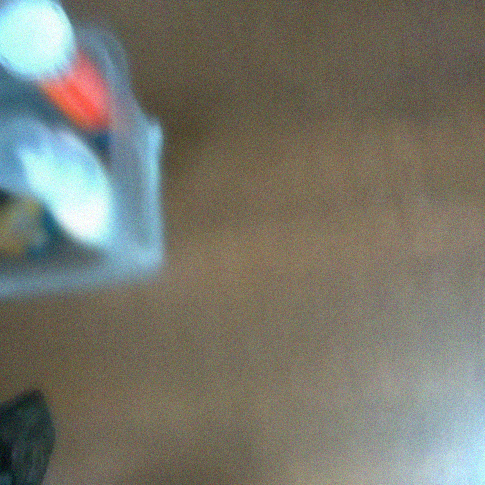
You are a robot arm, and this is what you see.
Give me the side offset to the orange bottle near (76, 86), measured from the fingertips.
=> My estimate is 96 millimeters to the left.
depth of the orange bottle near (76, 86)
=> It's roughly 222 millimeters from the lens.
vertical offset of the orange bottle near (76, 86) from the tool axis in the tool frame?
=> 47 millimeters up.
